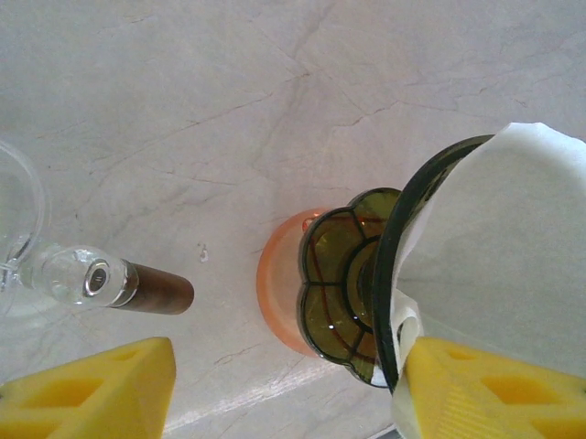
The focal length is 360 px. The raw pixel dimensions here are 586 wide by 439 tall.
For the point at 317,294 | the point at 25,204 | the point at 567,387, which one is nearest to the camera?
the point at 567,387

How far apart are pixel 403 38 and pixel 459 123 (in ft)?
0.29

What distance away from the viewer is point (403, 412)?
9.3 centimetres

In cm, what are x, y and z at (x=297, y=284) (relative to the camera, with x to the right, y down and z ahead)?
(0.7, 4.6, 25.7)

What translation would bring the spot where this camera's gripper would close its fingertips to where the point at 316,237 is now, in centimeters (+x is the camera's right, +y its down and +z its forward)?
(1.3, -2.7, 8.0)

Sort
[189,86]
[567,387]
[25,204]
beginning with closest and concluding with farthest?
[567,387] < [25,204] < [189,86]

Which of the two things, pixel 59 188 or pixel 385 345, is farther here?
pixel 59 188

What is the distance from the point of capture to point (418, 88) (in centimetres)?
31.1

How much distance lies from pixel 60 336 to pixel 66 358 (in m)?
0.01

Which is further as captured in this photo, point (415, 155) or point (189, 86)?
point (415, 155)

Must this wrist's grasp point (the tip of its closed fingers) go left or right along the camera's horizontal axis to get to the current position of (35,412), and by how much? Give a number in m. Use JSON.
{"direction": "left", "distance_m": 0.042}

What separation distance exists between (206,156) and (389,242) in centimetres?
17.9

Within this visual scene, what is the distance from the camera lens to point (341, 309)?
17.0 cm

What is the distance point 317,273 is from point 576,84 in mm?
392

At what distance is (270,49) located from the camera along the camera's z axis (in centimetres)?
27.3

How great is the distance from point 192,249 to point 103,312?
6.6 centimetres

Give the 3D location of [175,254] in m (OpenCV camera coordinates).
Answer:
(-0.074, 0.023, 0.238)

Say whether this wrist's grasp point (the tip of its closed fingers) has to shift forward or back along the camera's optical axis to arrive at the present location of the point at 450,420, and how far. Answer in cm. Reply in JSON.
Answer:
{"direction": "back", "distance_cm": 2.2}

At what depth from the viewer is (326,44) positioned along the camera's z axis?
0.29 meters

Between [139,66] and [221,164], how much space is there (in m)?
0.09

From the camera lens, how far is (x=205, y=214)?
9.70 inches

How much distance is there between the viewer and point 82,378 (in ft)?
0.23

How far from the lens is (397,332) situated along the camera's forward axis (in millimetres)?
99

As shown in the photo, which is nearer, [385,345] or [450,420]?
[450,420]

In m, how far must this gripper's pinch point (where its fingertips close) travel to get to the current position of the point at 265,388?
0.17

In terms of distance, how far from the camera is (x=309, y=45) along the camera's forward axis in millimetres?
283

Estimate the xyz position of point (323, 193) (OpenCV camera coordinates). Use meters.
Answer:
(0.028, -0.021, 0.275)
